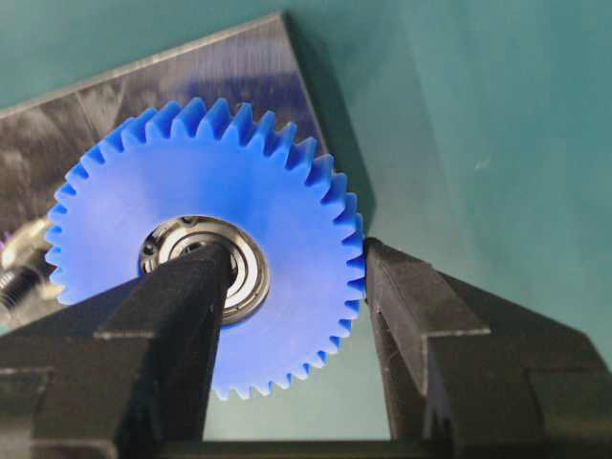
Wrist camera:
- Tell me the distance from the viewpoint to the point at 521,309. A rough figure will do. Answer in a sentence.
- From where the picture was taken, the point at 521,309 is about 10 cm away.
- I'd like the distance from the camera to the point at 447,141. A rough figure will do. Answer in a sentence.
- In this image, the depth of the point at 447,141 is roughly 24 cm.
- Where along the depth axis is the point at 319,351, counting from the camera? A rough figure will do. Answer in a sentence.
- Along the camera's viewing axis, the point at 319,351 is 17 cm out.
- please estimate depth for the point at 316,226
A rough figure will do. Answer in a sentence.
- The estimated depth of the point at 316,226 from the camera is 15 cm.
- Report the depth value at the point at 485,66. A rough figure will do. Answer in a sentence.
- Measured from the camera, the point at 485,66 is 23 cm away.
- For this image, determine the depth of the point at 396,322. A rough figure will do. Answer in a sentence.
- In this image, the depth of the point at 396,322 is roughly 12 cm.
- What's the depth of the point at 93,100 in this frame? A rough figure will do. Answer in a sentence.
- The point at 93,100 sits 23 cm from the camera.
